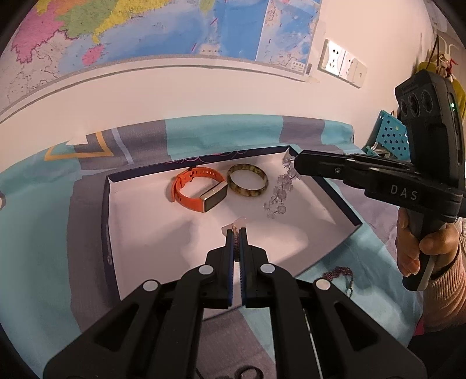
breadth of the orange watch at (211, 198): 6.7 cm.
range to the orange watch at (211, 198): 20.3 cm.
